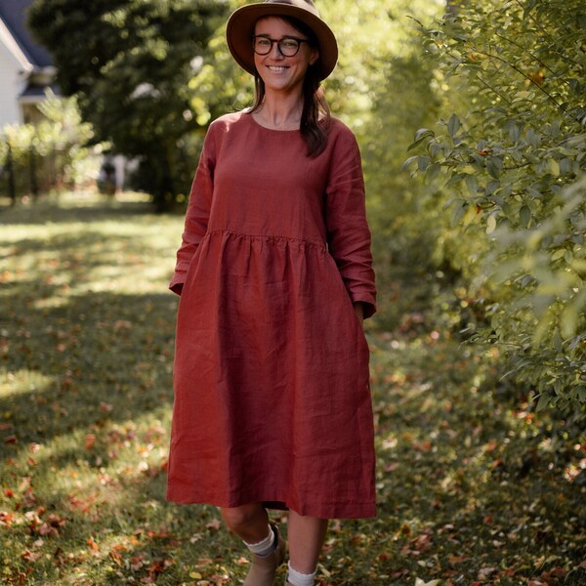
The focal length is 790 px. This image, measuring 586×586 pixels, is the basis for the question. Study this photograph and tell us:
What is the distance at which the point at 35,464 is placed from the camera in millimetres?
4180

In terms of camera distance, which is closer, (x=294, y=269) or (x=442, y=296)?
(x=294, y=269)

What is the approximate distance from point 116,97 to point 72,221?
3861 mm

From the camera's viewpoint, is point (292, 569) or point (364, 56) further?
point (364, 56)

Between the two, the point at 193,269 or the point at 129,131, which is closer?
the point at 193,269

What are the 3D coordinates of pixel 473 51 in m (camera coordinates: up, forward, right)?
(0.77, 2.52, 0.58)

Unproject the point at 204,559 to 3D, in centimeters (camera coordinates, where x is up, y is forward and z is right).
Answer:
(-111, 329, -37)

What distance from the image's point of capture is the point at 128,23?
17172 millimetres

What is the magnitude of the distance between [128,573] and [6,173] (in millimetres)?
16481

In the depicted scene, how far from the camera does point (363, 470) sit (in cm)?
261

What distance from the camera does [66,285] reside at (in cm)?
875

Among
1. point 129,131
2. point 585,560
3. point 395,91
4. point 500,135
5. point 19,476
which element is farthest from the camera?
point 129,131

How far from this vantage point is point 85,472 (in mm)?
4152

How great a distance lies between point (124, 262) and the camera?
34.3 ft

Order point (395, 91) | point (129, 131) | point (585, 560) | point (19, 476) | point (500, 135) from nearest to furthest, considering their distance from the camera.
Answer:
1. point (500, 135)
2. point (585, 560)
3. point (19, 476)
4. point (395, 91)
5. point (129, 131)

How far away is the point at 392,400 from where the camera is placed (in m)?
5.62

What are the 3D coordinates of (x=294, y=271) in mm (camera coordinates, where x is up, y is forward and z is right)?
(71, 2529, 5)

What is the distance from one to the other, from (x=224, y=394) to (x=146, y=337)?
4.49 meters

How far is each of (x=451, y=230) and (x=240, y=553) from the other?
9.33ft

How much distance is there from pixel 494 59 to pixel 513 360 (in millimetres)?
1030

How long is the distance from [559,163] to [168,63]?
15804 mm

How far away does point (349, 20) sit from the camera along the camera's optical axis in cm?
678

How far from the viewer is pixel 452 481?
4184 mm
